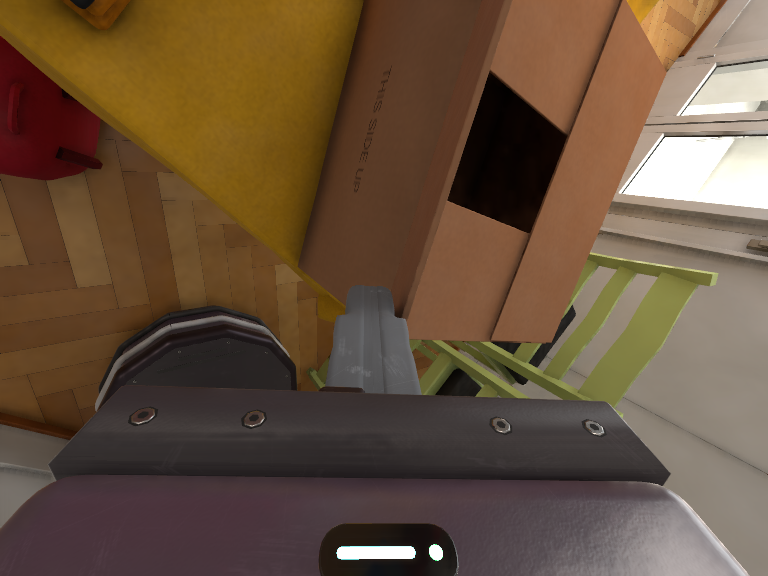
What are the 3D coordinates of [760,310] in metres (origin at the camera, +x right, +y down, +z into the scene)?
(1.422, 0.085, 1.270)

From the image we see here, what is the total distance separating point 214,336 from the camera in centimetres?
90.0

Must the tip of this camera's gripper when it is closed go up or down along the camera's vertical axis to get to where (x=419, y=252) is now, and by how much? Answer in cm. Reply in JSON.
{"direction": "up", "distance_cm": 2.3}

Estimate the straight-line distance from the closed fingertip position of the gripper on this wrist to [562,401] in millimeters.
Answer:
100

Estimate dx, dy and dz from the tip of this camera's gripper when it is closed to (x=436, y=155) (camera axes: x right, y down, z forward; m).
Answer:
(0.042, -0.094, 0.056)

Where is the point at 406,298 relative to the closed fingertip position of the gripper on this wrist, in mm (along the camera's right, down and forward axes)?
(17, -3, -21)

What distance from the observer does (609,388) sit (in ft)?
2.524

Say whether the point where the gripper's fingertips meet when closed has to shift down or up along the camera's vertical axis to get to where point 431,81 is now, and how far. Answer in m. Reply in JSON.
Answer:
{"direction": "up", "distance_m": 0.179}

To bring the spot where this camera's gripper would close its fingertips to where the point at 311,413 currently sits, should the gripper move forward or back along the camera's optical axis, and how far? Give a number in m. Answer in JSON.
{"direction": "back", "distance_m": 0.095}

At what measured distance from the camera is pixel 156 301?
1.027 m

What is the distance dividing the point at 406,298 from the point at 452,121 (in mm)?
102

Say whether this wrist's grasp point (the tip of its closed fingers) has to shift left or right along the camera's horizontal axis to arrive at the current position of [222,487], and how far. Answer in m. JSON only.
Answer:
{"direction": "left", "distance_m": 0.018}

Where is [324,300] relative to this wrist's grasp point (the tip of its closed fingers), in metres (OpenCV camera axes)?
(-0.130, 0.021, 0.612)

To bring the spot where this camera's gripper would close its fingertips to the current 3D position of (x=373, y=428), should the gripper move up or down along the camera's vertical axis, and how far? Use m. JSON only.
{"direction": "down", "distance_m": 0.020}

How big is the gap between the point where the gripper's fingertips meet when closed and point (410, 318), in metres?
0.138

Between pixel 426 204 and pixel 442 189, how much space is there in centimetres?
5.3

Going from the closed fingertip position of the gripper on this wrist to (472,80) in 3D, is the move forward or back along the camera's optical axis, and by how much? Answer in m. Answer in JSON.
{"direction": "back", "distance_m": 0.023}

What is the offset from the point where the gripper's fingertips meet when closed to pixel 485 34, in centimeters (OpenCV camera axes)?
(5.1, -11.6, -2.0)

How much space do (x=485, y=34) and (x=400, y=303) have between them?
12.2cm

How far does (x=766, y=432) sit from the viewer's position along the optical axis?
1092 mm
